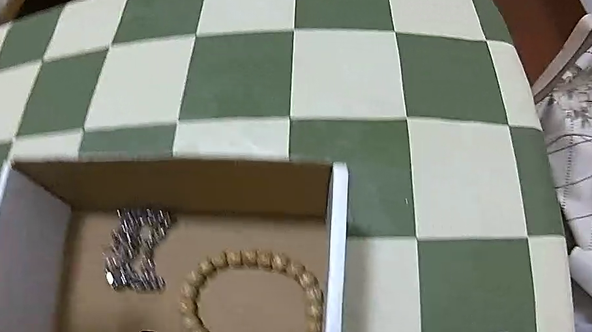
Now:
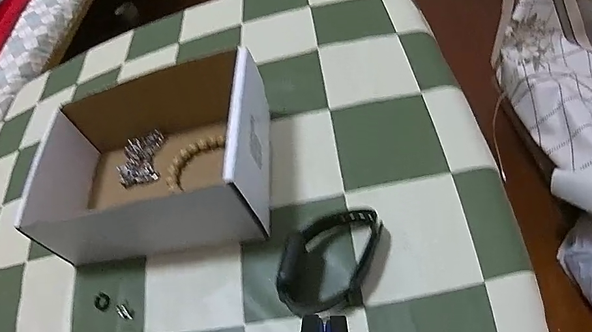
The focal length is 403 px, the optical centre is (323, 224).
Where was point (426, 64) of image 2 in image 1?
[535, 189]
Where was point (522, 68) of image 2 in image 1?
[570, 122]
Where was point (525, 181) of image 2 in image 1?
hidden
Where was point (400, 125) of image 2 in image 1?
[499, 282]
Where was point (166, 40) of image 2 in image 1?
[177, 25]
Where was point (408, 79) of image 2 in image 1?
[516, 210]
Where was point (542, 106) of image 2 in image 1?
[578, 169]
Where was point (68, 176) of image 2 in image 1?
[32, 266]
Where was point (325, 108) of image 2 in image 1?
[411, 235]
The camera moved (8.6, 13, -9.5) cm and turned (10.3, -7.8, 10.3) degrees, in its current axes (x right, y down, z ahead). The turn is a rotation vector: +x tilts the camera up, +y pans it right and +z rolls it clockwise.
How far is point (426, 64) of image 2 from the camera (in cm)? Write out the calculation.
Match in image 1: (535, 189)
Lens distortion: too large to triangulate
Depth by eye ≈ 32.3 cm
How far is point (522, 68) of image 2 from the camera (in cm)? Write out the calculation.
Match in image 1: (570, 122)
Lens distortion: too large to triangulate
Depth by eye ≈ 60.2 cm
